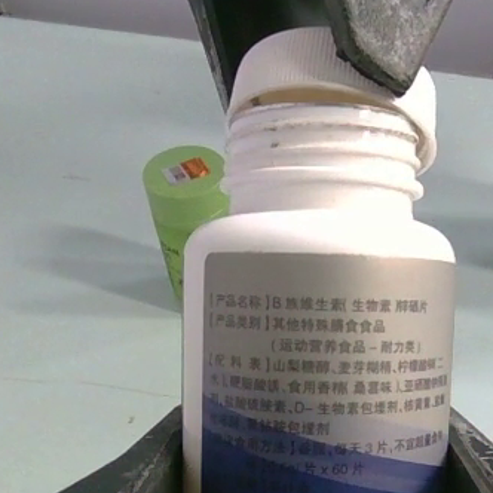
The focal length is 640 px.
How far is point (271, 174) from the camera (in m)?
0.104
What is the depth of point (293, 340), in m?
0.099
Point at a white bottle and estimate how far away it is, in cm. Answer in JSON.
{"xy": [317, 272], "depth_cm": 9.8}
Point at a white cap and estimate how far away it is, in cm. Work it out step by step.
Location: (290, 61)
Opposite edges: (240, 62), (435, 116)
Size in pixels = sqrt((435 - 240)^2 + (116 - 62)^2) = 202 px
Physical size ≈ 3.5 cm
Depth = focal length * physical size / size in pixels = 640 * 3.5 / 202 = 11.1 cm
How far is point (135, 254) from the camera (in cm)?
48.1
